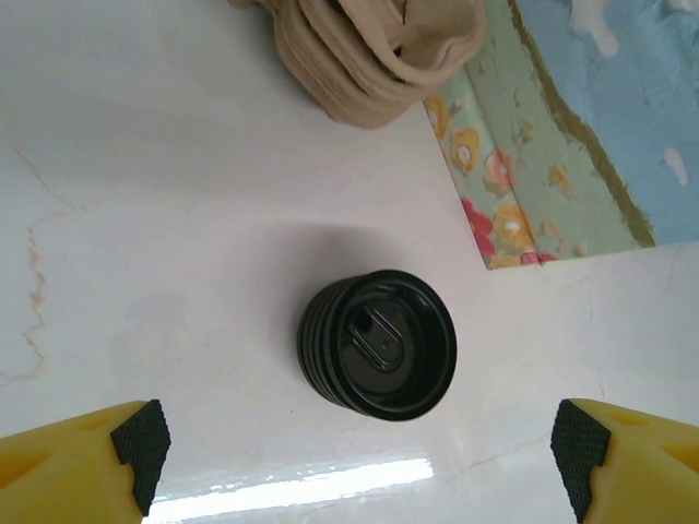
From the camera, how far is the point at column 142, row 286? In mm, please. Relative to the camera, the point at column 142, row 286 sits at a depth of 266 millimetres.
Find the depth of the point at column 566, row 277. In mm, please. By my estimate, the point at column 566, row 277 is 416 millimetres from the camera.
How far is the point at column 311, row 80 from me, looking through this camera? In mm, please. The camera sees the point at column 311, row 80 at a depth of 274 millimetres.
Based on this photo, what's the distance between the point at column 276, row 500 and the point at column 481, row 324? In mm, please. The estimated distance from the point at column 481, row 324 to the point at column 276, row 500 is 210 millimetres.
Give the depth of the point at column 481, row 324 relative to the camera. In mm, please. The camera's distance to the point at column 481, row 324 comes out to 368 millimetres.
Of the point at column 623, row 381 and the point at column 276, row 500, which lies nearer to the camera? In the comparison between the point at column 623, row 381 and the point at column 276, row 500, the closer to the camera is the point at column 276, row 500.
